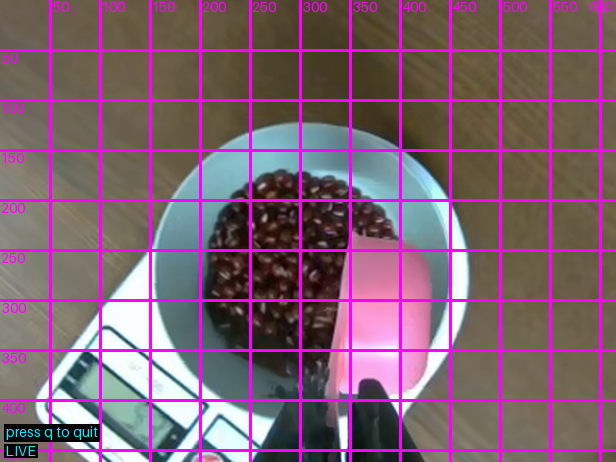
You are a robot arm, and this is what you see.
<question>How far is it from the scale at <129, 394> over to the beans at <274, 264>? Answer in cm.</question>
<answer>roughly 10.5 cm</answer>
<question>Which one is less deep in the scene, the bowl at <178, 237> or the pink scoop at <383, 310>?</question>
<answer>the pink scoop</answer>
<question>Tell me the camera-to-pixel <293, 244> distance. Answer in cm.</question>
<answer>roughly 24.8 cm</answer>
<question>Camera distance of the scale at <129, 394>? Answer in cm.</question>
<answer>roughly 28.0 cm</answer>
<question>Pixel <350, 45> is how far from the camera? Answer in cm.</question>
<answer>roughly 31.0 cm</answer>
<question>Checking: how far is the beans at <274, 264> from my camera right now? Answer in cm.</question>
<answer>roughly 24.7 cm</answer>
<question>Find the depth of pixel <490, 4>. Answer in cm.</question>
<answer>roughly 30.8 cm</answer>
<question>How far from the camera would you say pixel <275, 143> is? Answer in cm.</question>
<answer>roughly 23.6 cm</answer>
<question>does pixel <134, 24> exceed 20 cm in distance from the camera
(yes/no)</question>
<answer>yes</answer>
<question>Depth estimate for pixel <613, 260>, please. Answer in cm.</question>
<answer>roughly 29.2 cm</answer>
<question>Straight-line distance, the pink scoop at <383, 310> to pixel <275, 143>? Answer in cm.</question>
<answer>roughly 14.3 cm</answer>
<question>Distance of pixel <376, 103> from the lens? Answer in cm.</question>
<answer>roughly 30.6 cm</answer>
